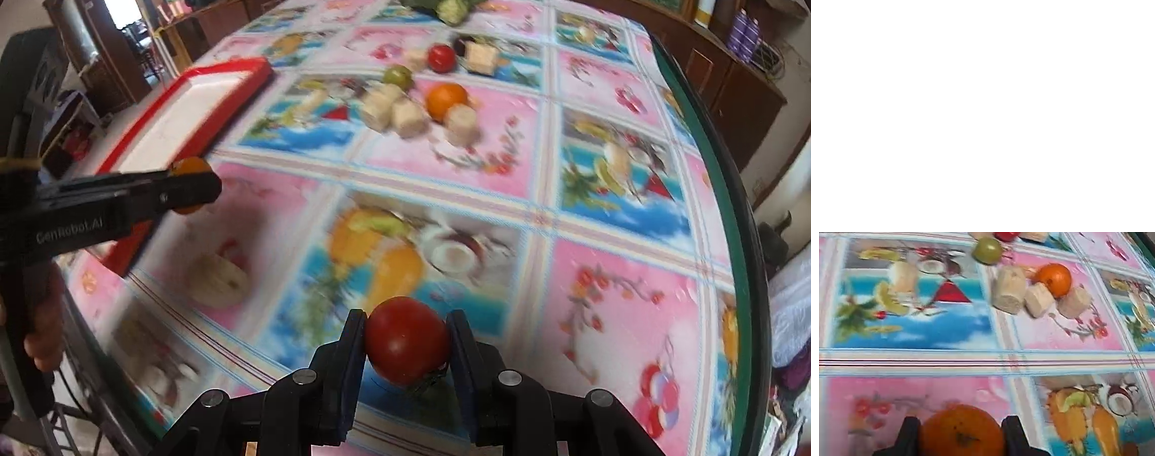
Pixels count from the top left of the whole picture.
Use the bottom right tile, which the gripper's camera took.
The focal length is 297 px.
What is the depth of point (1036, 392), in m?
0.212
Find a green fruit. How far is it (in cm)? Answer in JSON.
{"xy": [988, 250], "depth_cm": 26.5}
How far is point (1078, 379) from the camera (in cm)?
23.0
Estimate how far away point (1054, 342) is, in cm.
24.6
